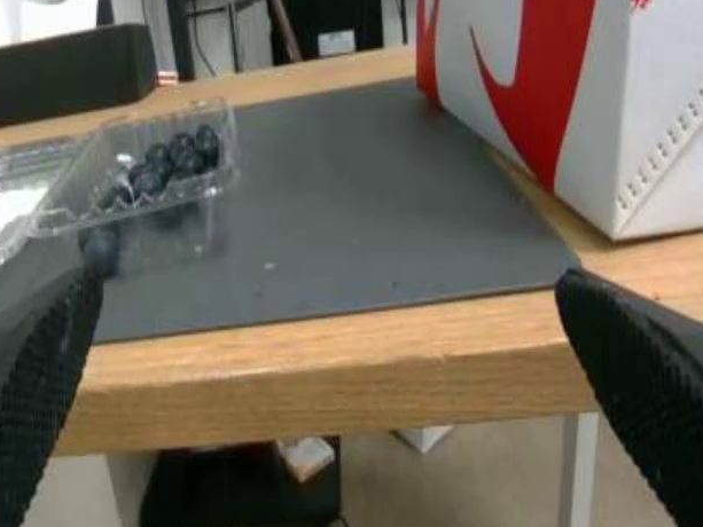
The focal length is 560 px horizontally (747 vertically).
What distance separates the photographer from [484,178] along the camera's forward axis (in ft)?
1.028

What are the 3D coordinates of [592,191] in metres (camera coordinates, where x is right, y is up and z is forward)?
(0.095, 0.022, 0.235)

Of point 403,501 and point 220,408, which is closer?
point 220,408

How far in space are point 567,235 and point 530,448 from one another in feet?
3.909

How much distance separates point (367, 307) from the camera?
0.701 feet

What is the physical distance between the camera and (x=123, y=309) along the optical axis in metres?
0.235

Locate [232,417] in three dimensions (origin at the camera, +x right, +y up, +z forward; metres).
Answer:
(-0.042, -0.041, 0.194)

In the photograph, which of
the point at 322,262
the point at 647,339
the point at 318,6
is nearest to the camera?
the point at 647,339

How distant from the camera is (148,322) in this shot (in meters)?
0.223

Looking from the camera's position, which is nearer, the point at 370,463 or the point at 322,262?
the point at 322,262

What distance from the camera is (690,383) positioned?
0.298ft

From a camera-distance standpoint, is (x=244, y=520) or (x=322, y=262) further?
(x=244, y=520)

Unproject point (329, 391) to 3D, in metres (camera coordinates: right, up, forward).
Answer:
(-0.008, -0.033, 0.192)

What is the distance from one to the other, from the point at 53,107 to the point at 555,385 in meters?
0.719

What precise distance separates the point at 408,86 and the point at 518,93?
0.279m

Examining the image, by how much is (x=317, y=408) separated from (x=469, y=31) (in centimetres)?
20.6

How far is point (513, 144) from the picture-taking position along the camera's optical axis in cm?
30.1

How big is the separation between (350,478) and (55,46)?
0.931 meters

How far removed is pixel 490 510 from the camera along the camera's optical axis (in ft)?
3.965

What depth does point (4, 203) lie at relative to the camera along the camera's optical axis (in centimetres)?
35.3

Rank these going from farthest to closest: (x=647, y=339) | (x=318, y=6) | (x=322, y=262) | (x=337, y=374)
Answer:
(x=318, y=6) → (x=322, y=262) → (x=337, y=374) → (x=647, y=339)

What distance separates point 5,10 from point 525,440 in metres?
1.249

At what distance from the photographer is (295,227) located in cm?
29.0
